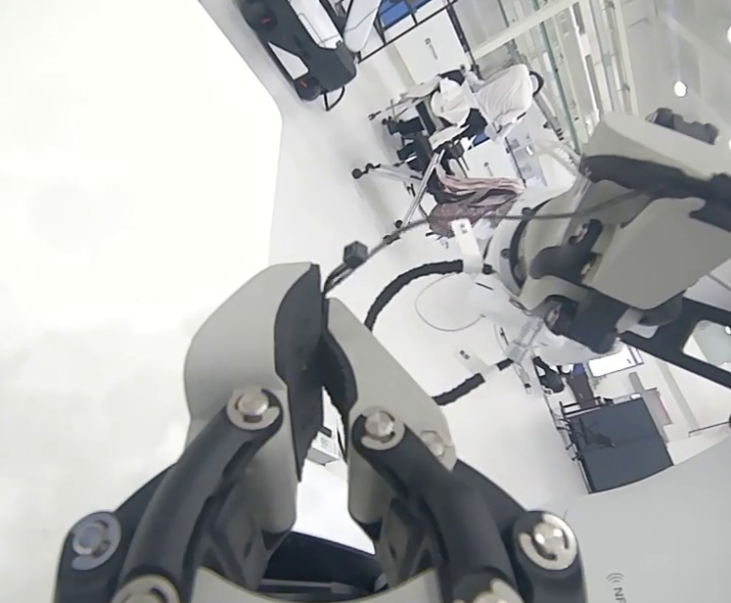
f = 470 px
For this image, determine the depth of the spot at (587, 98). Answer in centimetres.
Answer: 565
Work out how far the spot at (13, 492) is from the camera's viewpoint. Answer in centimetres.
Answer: 18
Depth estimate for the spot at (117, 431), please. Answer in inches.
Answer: 9
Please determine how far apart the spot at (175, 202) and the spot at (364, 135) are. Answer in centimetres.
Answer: 339
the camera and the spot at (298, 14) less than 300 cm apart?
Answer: yep
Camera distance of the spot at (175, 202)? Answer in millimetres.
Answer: 359
